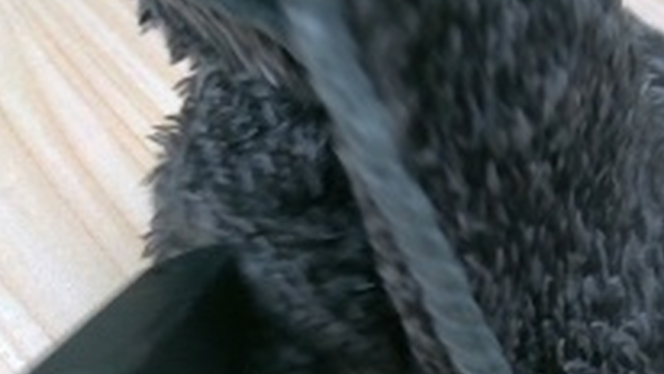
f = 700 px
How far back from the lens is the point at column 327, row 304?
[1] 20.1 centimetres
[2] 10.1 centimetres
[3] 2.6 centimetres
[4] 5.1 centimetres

2

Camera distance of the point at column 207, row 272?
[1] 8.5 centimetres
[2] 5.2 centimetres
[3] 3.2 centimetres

1

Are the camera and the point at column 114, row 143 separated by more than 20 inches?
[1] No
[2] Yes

1

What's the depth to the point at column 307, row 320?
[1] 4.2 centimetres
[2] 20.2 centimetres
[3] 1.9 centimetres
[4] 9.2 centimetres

4

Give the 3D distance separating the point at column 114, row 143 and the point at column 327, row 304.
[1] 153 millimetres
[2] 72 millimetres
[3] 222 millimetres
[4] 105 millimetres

4

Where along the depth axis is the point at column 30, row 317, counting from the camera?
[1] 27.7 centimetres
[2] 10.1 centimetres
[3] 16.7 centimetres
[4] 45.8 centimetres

3

